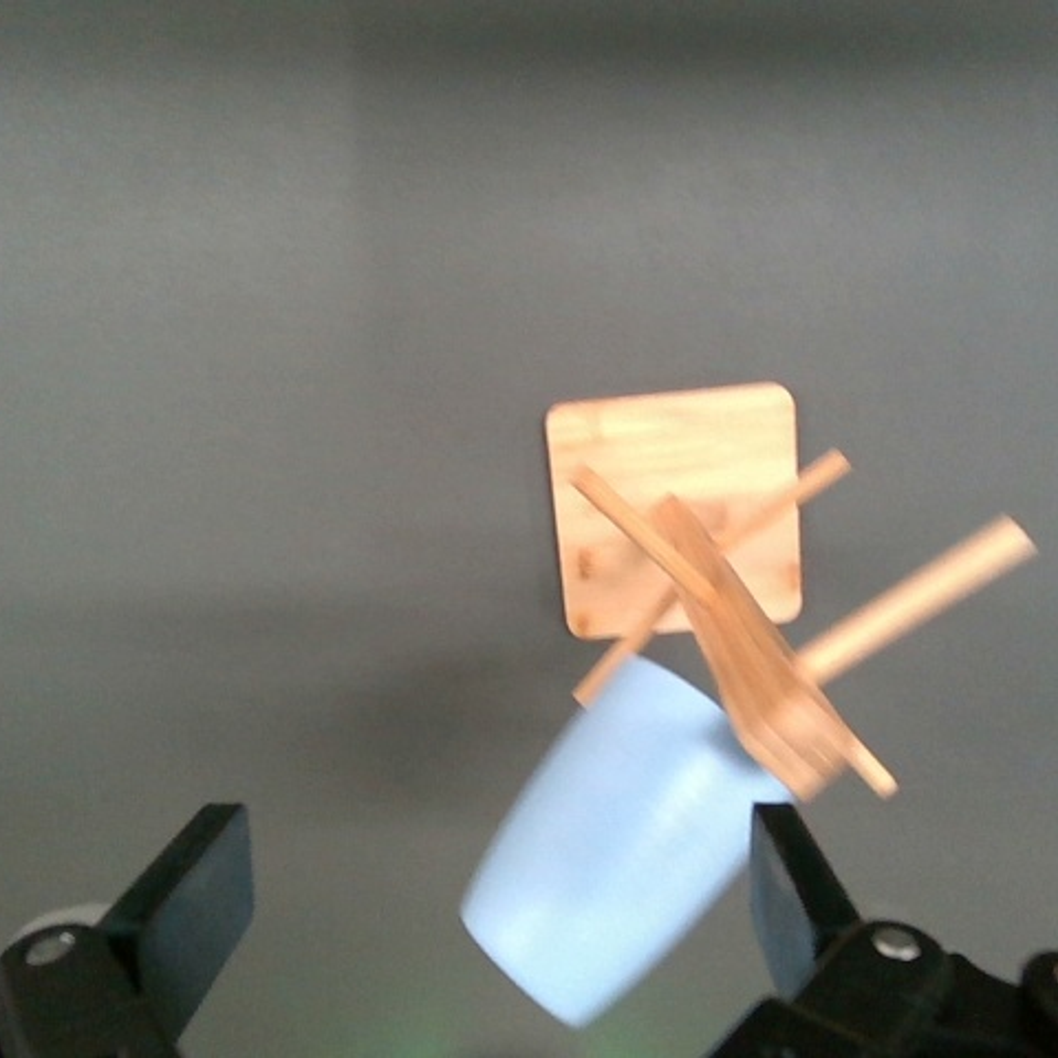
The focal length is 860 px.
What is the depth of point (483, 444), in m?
0.577
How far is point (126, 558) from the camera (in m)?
0.598
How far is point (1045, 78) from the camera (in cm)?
52.3
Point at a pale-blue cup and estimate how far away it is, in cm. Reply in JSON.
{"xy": [624, 836], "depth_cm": 26.9}
